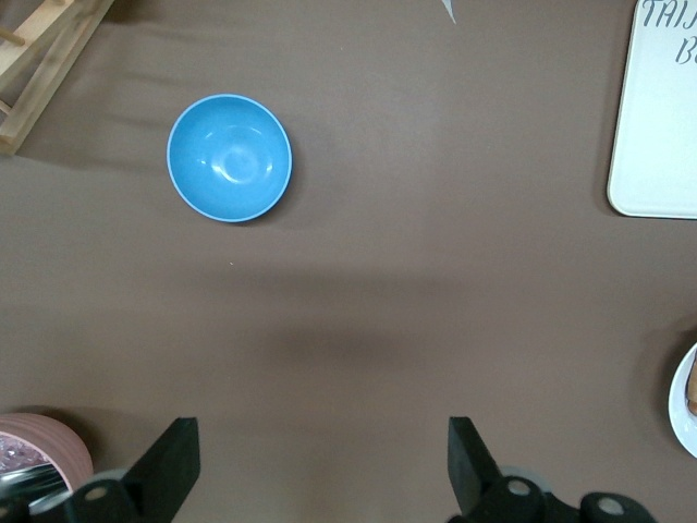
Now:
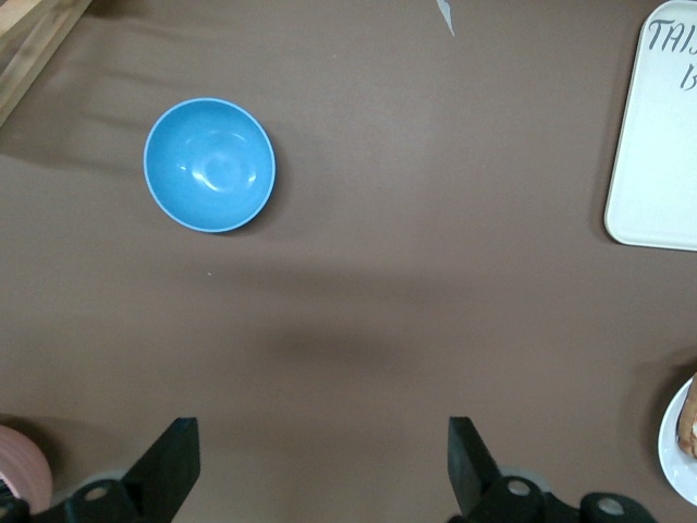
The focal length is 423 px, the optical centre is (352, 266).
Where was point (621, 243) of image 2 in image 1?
[624, 215]
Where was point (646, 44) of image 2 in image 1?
[641, 20]
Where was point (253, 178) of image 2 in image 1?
[269, 169]
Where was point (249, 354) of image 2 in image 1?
[273, 338]
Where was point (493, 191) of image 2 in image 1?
[499, 170]
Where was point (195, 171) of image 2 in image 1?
[214, 165]
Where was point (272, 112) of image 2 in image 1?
[285, 105]
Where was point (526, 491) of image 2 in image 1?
on the gripper
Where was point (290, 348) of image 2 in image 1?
[311, 330]
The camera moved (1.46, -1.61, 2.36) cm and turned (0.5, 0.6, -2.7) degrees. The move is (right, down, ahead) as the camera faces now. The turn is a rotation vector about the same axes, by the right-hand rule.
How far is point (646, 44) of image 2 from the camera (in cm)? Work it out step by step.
Match in image 1: (641, 20)
Lens distortion: small
Corrected for the turn = (641, 20) rotated by (-0.5, -0.6, 2.7) degrees = (644, 40)
Parallax in y = 40 - 44 = -4 px, too small to triangulate
Depth by eye ≈ 46.1 cm
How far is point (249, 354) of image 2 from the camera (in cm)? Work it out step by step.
Match in image 1: (273, 338)
Lens distortion: small
Corrected for the turn = (273, 338) rotated by (-0.5, -0.6, 2.7) degrees = (265, 338)
Parallax in x = 265 - 249 = 16 px
Pixels from centre = 265 - 352 = -87 px
Depth = (focal length × move right - pixels from centre × move ahead) / parallax = (423 × 1.46 - (-87) × 2.36) / 16 = (617.58 - (-205.32)) / 16 = 822.9 / 16 = 51.4 cm
